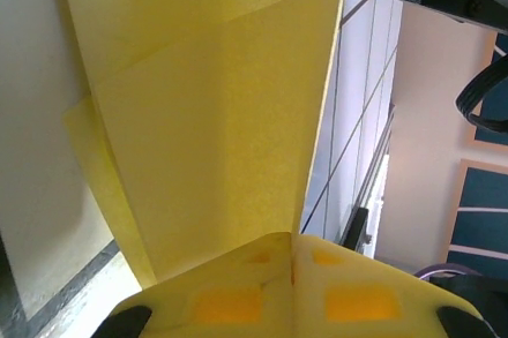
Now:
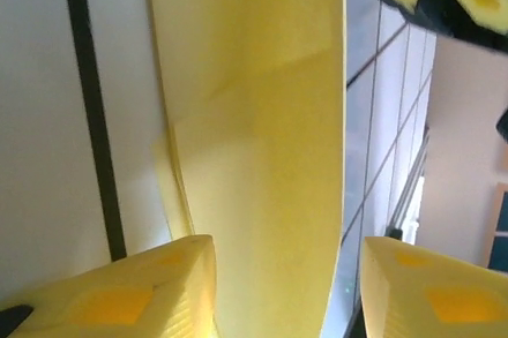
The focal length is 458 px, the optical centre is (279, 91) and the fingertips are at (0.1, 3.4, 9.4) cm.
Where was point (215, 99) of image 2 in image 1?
[153, 55]
